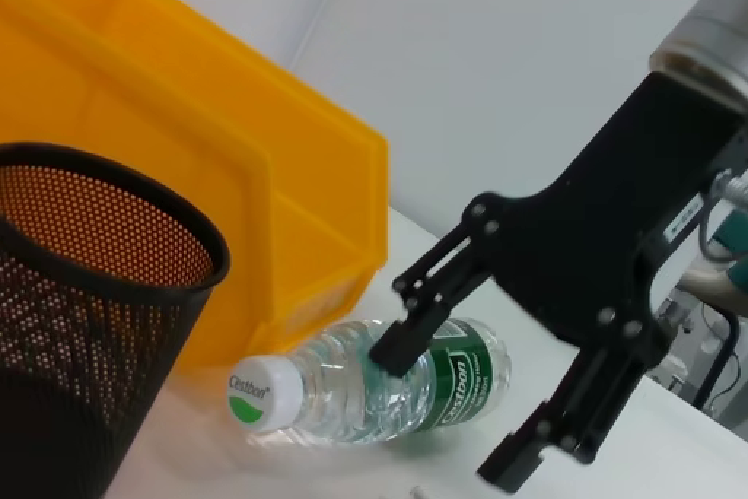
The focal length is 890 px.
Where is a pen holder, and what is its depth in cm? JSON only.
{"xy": [70, 329], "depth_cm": 26.1}
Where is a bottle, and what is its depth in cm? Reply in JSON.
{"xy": [376, 383], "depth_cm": 41.4}
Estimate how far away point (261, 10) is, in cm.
71.1
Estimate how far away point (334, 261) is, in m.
0.496
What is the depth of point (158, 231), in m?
0.323
